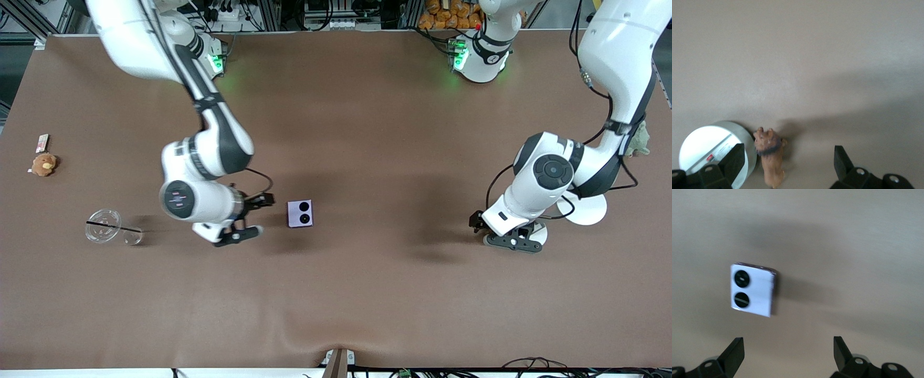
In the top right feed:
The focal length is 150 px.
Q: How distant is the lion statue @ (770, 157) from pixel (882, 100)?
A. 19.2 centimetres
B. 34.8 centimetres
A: A
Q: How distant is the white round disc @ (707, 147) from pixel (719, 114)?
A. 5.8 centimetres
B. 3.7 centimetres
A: A
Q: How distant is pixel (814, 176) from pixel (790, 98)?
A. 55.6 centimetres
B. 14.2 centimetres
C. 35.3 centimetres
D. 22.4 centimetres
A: B
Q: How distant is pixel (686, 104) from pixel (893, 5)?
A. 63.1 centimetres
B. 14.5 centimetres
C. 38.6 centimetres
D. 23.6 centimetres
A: C
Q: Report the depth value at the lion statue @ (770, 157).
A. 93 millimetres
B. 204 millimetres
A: B
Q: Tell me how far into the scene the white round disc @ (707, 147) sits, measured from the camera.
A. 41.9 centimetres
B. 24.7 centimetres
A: B
